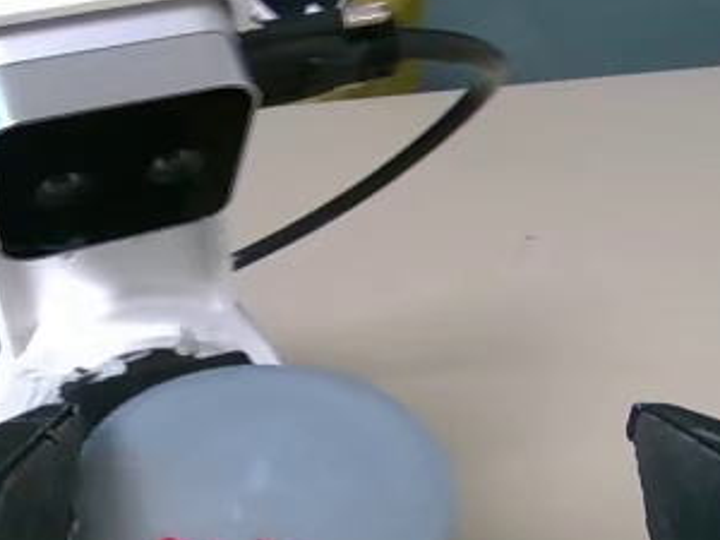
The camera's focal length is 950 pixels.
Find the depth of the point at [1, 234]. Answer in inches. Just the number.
6.4
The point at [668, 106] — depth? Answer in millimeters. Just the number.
673
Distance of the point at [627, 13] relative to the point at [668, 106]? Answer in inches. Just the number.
26.2
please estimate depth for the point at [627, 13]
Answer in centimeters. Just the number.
128.9
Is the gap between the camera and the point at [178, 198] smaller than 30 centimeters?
Yes.
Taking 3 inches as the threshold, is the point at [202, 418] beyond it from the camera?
Yes.
